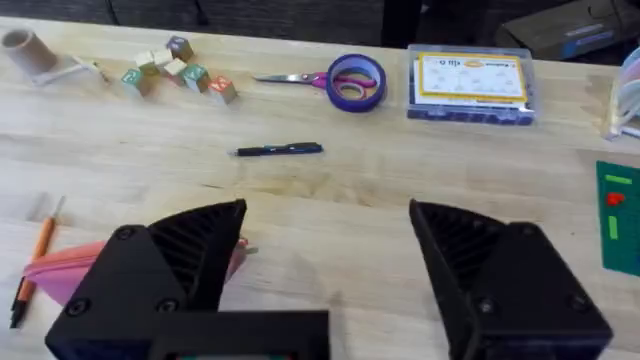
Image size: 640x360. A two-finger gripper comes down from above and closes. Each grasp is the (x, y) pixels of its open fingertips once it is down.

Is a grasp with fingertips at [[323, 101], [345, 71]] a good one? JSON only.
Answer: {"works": false, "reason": "finger_hits_object"}

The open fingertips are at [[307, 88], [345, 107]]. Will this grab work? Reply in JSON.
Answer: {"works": false, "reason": "finger_hits_object"}

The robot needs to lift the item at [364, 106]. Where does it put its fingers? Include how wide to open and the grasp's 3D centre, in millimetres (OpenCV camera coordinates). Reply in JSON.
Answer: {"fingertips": [[316, 78], [354, 94]], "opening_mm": 75, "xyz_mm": [18, -148, 611]}

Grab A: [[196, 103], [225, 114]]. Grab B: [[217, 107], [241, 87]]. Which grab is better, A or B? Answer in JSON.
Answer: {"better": "B", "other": "misses"}

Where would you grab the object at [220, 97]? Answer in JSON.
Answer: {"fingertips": [[201, 102], [247, 87]]}

